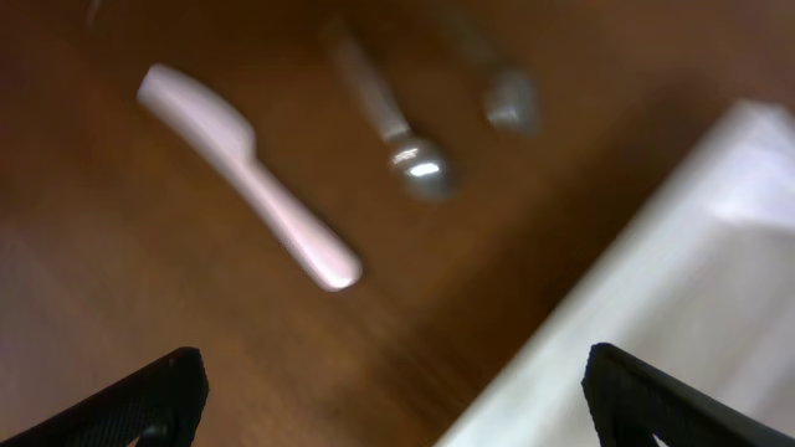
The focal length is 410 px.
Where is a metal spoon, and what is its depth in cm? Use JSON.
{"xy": [417, 163], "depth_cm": 25.5}
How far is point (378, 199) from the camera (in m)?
0.250
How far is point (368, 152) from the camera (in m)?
0.254
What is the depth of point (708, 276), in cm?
26.1
